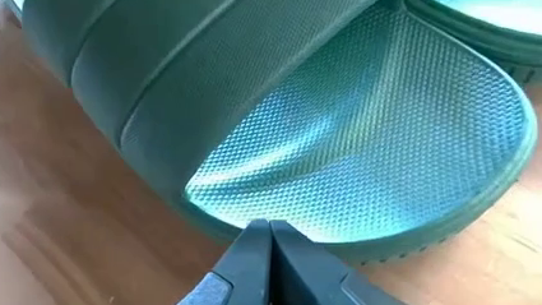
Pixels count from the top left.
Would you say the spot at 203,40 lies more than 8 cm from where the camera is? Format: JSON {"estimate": true}
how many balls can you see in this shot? There are no balls in view.
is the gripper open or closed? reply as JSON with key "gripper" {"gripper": "closed"}
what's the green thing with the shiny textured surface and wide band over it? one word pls Slipper
